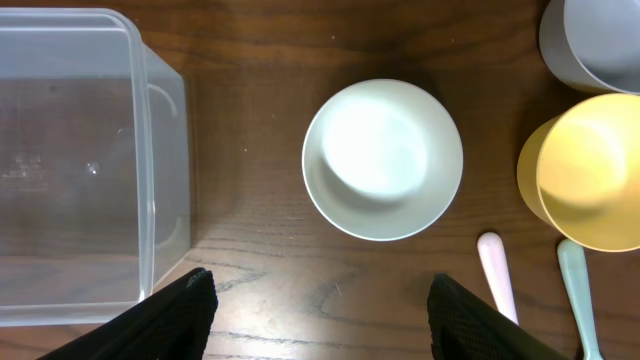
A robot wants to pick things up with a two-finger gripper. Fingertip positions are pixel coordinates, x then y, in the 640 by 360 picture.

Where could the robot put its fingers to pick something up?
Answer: [[281, 142], [347, 142]]

